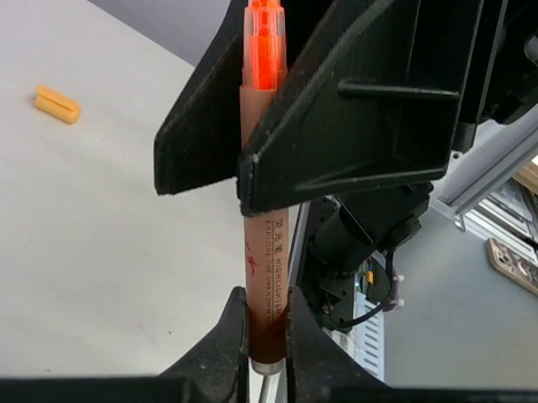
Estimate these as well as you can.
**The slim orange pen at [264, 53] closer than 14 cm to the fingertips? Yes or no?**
Yes

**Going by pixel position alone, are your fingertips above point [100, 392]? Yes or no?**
Yes

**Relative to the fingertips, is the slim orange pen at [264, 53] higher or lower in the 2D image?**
Higher

